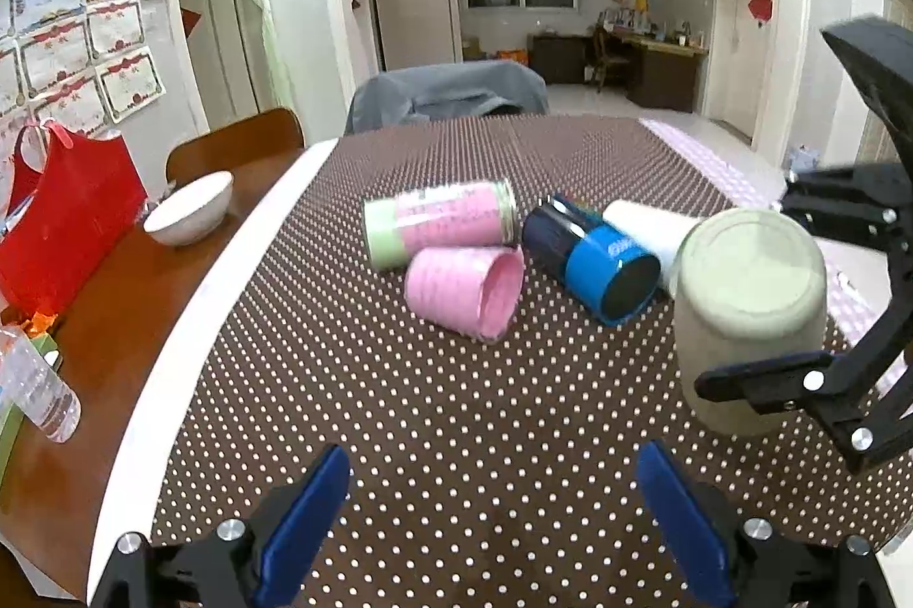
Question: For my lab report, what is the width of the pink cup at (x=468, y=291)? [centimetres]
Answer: Around 6.0cm.

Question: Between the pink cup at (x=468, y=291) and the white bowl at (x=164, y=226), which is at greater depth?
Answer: The white bowl.

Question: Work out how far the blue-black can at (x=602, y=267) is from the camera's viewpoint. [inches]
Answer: Around 10.7in.

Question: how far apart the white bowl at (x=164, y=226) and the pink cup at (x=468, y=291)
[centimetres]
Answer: Around 49.5cm.

